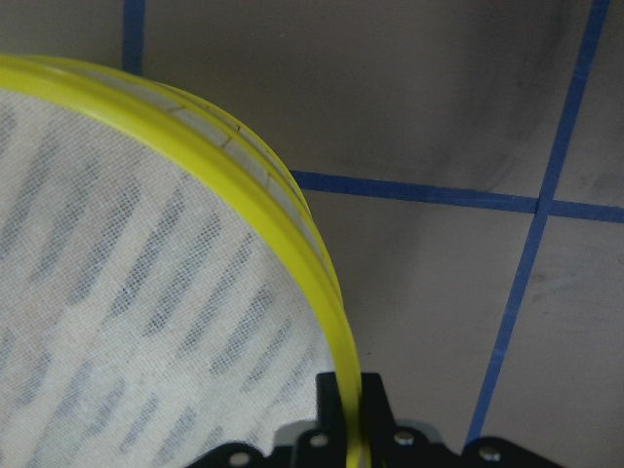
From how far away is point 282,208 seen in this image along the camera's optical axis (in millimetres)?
122

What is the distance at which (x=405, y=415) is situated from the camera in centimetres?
31.4

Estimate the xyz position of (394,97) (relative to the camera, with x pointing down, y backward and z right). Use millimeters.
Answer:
(-72, -245, 42)

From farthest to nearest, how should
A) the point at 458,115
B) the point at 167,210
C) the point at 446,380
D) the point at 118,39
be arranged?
the point at 446,380, the point at 458,115, the point at 118,39, the point at 167,210

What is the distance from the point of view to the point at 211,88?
0.231 m

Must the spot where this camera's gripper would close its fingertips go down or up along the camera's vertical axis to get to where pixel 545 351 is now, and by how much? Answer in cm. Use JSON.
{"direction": "down", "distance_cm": 2.4}

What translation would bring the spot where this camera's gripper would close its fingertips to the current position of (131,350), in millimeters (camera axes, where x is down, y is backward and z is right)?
(-17, -1, -78)

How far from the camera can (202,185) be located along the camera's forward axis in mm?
143

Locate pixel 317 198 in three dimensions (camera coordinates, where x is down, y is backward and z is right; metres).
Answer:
(-0.019, -0.257, 0.000)

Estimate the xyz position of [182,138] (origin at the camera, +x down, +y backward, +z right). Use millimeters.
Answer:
(-22, -108, -32)

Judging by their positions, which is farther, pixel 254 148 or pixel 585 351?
pixel 585 351

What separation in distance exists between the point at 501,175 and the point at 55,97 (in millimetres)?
235

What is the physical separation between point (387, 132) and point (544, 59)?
0.096 m

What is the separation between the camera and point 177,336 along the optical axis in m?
0.160

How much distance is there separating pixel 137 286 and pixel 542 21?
24.2cm

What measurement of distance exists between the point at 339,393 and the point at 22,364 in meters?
0.115

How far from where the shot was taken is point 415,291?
284 millimetres

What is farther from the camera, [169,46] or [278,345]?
[169,46]

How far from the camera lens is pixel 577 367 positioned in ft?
1.051

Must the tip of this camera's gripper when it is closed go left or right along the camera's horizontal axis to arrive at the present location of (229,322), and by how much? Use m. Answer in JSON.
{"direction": "left", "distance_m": 0.042}

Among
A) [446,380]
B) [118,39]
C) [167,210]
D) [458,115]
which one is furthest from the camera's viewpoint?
[446,380]

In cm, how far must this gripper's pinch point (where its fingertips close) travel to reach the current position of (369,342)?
13.4

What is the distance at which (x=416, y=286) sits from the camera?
0.283m

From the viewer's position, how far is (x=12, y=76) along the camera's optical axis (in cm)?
10.2

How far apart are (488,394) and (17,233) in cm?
30.1

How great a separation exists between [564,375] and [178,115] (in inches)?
12.74
